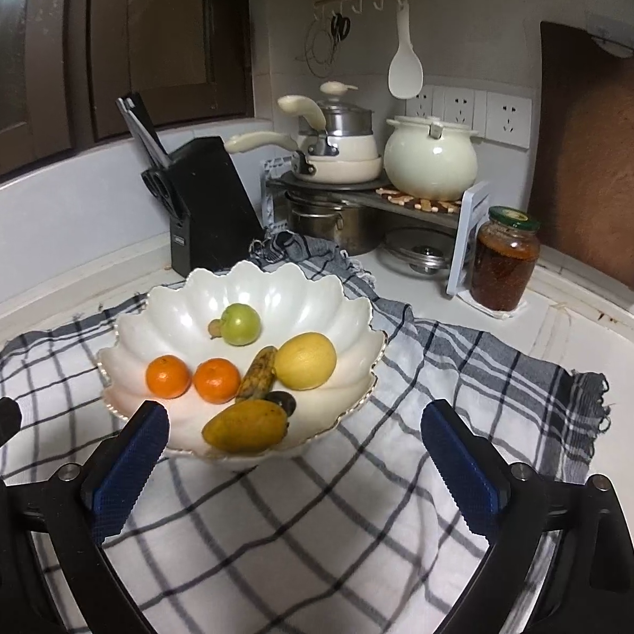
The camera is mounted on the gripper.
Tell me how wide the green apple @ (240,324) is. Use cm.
I'd put it at 5.1 cm.

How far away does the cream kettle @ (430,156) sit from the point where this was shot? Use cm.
About 41.7 cm from the camera.

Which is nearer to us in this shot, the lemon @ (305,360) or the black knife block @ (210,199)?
I'd say the lemon.

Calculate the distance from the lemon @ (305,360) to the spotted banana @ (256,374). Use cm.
Best guess: 5.0 cm.

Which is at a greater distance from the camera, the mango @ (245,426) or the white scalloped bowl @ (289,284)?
The white scalloped bowl, it's more distant.

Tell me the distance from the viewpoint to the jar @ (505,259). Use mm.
About 385 mm from the camera.

